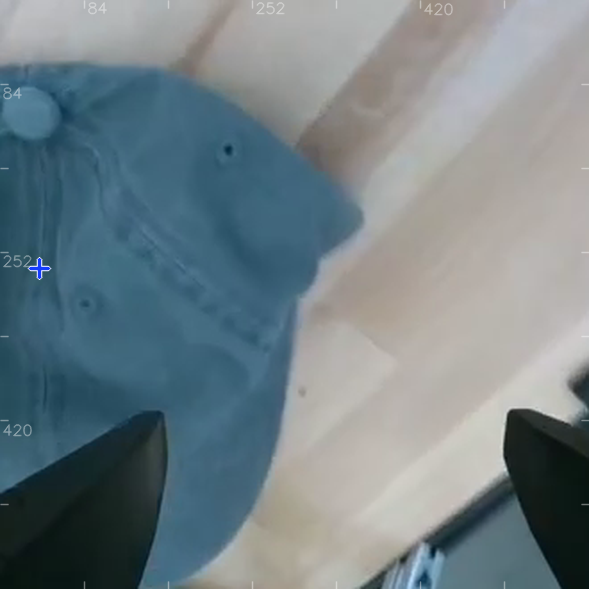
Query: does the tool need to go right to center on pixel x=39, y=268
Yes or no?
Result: no
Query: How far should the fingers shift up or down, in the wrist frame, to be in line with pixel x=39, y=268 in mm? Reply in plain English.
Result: Approximately 12 mm up.
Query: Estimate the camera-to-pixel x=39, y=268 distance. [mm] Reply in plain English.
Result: Approximately 176 mm.
